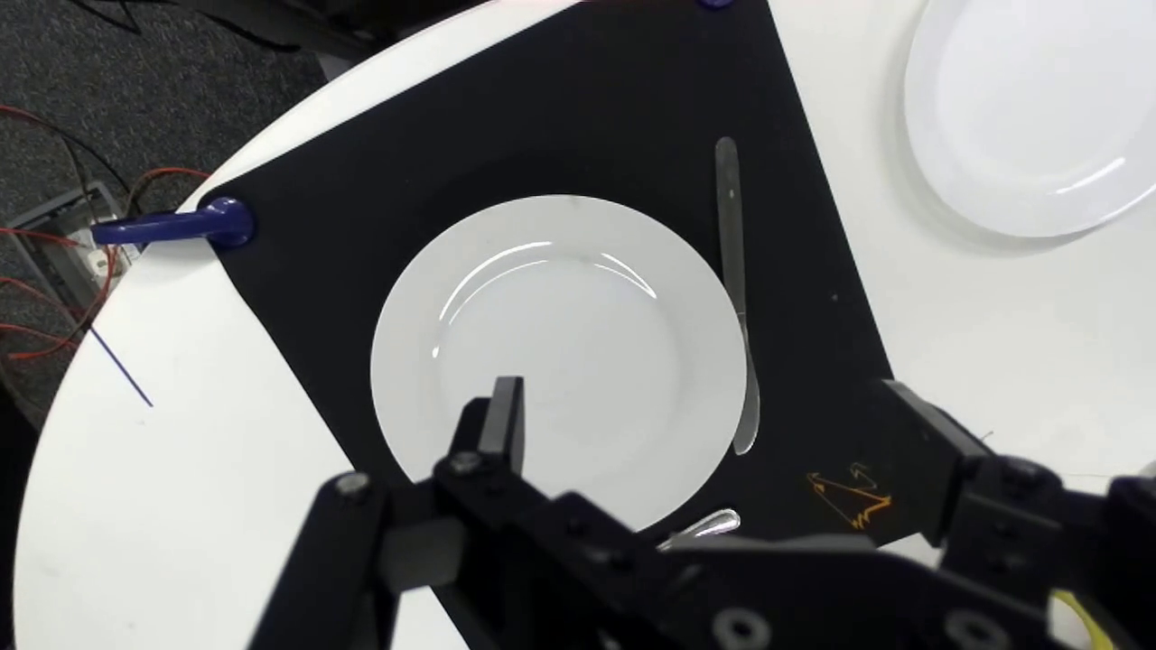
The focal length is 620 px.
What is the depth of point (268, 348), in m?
0.420
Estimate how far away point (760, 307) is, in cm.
41.2
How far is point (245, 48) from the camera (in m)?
1.046
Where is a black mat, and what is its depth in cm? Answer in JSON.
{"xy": [578, 118], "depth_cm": 37.7}
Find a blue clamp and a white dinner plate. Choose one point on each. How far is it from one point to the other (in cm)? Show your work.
Blue clamp: at (181, 227), depth ≈ 37.0 cm
White dinner plate: at (578, 335), depth ≈ 41.1 cm
Gap in the image plane ≈ 24.6 cm
Depth gap = 41.1 − 37.0 = 4.1 cm
Total distance = √(gap in the image plane² + depth gap²) = √(24.6² + 4.1²) = 24.9 cm
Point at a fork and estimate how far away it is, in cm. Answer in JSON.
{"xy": [716, 523], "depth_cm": 45.8}
